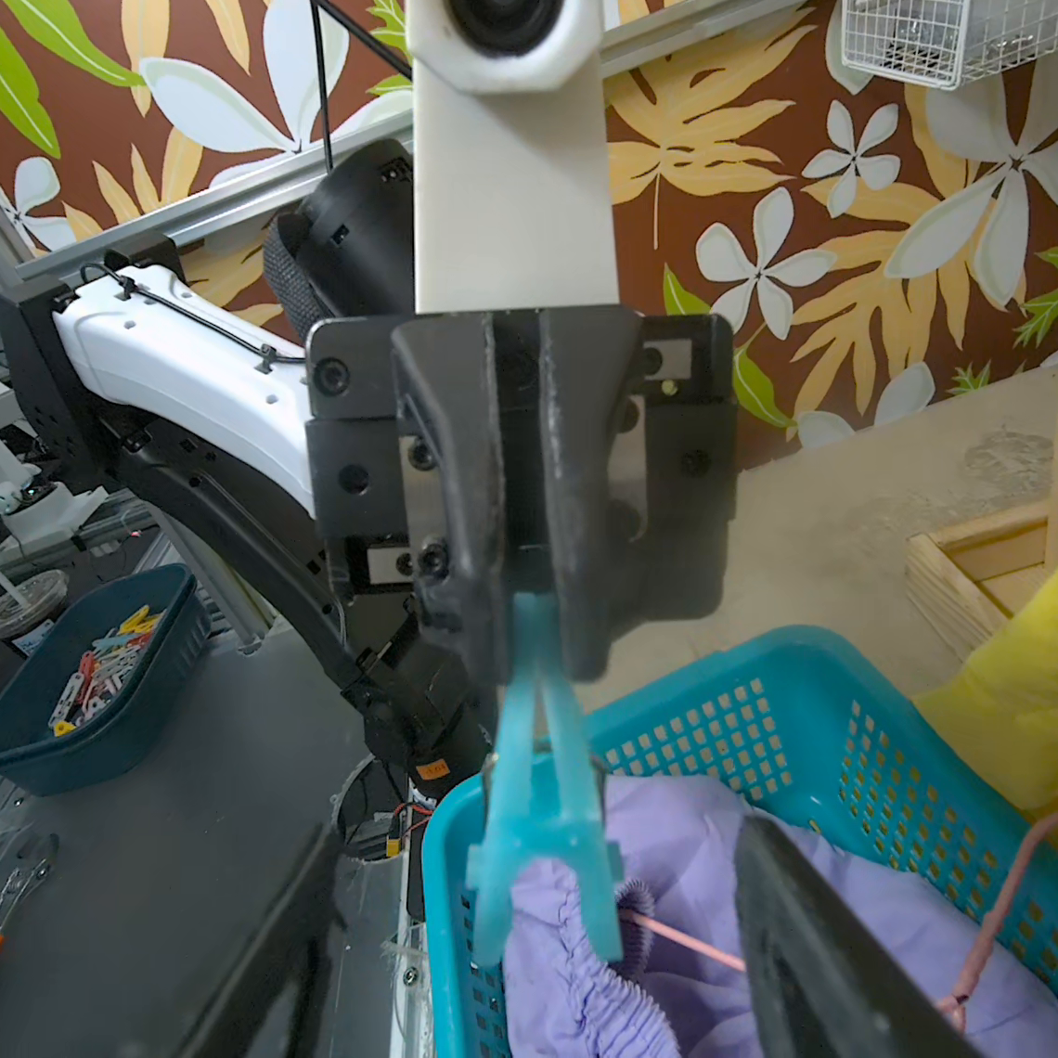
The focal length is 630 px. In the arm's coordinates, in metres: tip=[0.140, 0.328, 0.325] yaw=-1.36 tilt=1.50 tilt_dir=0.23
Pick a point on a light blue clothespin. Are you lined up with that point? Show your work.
Light blue clothespin: pixel (546, 812)
Where the gripper would land if lowered vertically: (537, 856)
Error right in the image ≈ 0.004 m
Error up in the image ≈ 0.000 m
Image right, in the arm's axes = (cos(yaw), sin(yaw)) = (cos(-1.36), sin(-1.36)) = (0.209, -0.978)
Image up, in the arm's axes = (-sin(yaw), cos(yaw)) = (0.978, 0.209)
Move = error right × image right + error up × image up = 0.004 × (0.209, -0.978) + 0.000 × (0.978, 0.209) = (0.001, -0.004) m
Goal = tip + move = (0.140, 0.328) + (0.001, -0.004) = (0.141, 0.324) m
Length of the move = √(0.001² + (-0.004)²) = 0.004 m
Lined up (within 0.02 m)? 0.004 < 0.02, so yes
